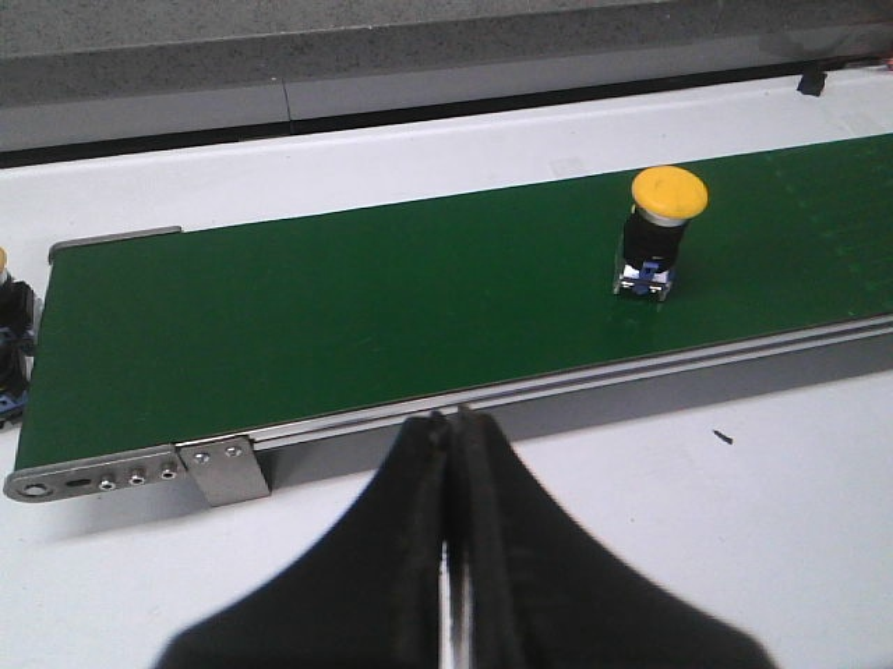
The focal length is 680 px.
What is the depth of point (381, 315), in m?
0.388
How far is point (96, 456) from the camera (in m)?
0.330
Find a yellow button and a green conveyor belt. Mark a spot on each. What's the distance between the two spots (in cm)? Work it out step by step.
Yellow button: pixel (667, 191), depth: about 34.7 cm
Green conveyor belt: pixel (190, 335), depth: about 37.7 cm
Offset in the image plane: about 26.3 cm
Depth offset = 37.7 - 34.7 = 3.0 cm
Straight-line distance = sqrt(offset in the image plane^2 + depth offset^2) = sqrt(26.3^2 + 3.0^2) = 26.5 cm
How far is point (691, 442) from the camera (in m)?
0.417
